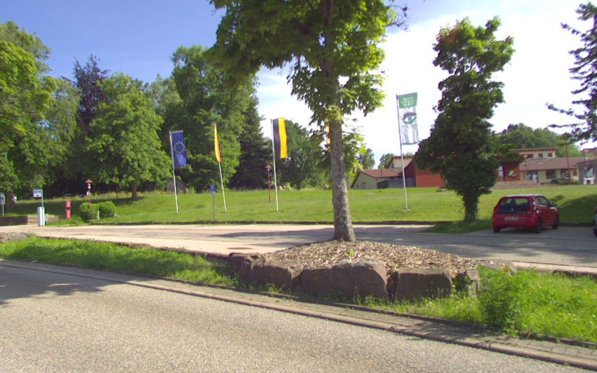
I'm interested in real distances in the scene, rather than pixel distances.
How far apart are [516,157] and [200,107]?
54.0 meters

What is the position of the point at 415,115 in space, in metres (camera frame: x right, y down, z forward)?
(7.08, -4.23, 29.89)

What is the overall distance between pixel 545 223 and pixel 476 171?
3.83 meters

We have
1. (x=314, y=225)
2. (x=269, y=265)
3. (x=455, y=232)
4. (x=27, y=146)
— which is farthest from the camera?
(x=27, y=146)

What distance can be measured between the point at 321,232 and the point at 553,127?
38.4ft

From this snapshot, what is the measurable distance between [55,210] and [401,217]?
123ft

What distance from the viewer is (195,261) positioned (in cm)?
1013

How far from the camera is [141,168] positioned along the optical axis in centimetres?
4819

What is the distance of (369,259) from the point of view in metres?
7.26

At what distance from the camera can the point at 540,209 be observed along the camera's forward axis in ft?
61.6

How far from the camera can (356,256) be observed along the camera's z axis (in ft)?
24.6

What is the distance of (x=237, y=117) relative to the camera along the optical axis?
76020 mm

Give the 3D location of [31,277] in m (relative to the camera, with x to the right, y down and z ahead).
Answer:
(-5.66, 1.87, 9.34)

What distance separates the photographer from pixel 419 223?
84.8 feet

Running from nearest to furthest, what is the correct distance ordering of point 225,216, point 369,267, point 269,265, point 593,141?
point 369,267 < point 269,265 < point 593,141 < point 225,216

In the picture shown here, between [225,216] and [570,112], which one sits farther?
[225,216]

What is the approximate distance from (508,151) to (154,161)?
39.0m

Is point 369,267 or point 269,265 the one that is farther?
point 269,265

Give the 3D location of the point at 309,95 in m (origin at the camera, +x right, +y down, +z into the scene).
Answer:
(0.19, -1.65, 8.87)

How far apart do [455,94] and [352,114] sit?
15.1 metres

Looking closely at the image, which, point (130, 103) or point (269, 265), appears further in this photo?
point (130, 103)

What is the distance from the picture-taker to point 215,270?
9.11 meters

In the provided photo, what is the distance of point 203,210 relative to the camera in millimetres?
41847
